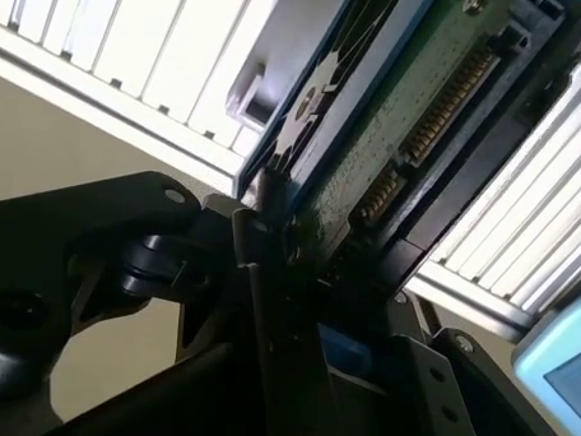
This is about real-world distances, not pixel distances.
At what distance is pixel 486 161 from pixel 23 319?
0.089m

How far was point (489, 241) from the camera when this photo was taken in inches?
17.73

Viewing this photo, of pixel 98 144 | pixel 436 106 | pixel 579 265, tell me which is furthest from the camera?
pixel 98 144

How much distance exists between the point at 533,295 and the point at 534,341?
0.145 ft

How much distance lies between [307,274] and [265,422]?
0.177ft

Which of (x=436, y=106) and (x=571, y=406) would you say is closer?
(x=436, y=106)

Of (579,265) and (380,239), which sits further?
(579,265)

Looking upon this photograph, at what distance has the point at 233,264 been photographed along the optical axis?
0.353 feet

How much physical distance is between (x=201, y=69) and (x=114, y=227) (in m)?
0.316

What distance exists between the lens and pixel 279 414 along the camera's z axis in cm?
6.9

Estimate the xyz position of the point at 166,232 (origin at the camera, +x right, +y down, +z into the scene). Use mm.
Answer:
(-26, 3, 107)

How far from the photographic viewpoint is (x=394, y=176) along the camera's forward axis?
0.111 meters

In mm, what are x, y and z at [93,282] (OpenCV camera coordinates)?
(-38, 12, 96)

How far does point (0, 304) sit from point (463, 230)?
0.422 m

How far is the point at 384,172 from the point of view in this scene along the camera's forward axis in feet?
0.366

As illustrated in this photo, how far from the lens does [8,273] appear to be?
0.073m

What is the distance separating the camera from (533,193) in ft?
1.403

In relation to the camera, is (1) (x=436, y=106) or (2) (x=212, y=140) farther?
(2) (x=212, y=140)

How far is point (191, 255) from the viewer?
0.109 metres

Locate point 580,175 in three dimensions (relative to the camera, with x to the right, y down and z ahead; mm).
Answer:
(239, -35, 418)

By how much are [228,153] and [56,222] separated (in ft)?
1.079

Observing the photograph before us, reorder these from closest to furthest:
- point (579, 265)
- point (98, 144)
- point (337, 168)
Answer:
1. point (337, 168)
2. point (579, 265)
3. point (98, 144)

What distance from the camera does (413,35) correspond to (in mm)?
126
